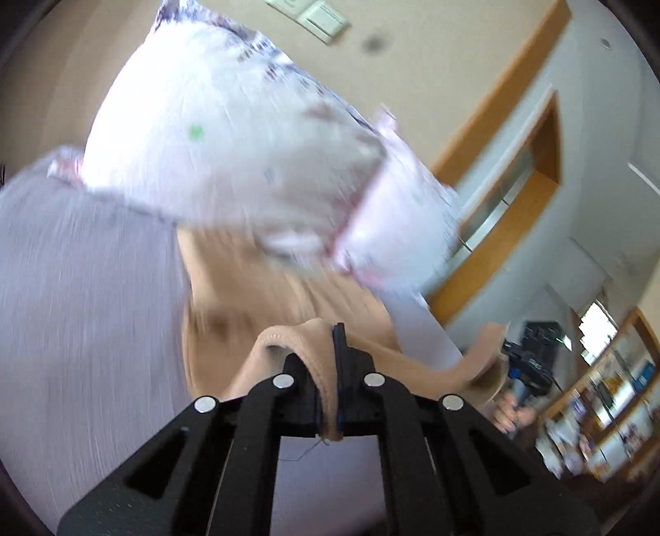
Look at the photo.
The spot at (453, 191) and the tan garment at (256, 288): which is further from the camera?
spot at (453, 191)

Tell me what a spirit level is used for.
A spirit level is used to check whether a surface is perfectly horizontal or vertical.

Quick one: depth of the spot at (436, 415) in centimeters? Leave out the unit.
6.7

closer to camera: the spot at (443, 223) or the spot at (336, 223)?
spot at (336, 223)

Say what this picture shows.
A black gripper is at a tan cloth lying on a grey bed, with pale pillows behind it and another hand-held device off to the right.

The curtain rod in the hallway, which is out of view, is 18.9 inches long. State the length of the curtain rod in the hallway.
The curtain rod in the hallway is 18.9 inches long.

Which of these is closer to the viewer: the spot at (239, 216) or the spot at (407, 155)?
spot at (239, 216)

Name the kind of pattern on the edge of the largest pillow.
Blue floral-like print

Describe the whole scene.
A bed with a plain grey cover fills much of the view, with pale patterned pillows at its far side and a tan piece of cloth being handled by a black gripper. On the right, a hand holds another dark device near the cloth's other end. Behind them are beige and white walls, wooden trim and a wood-framed mirror or opening with cluttered items visible in it.

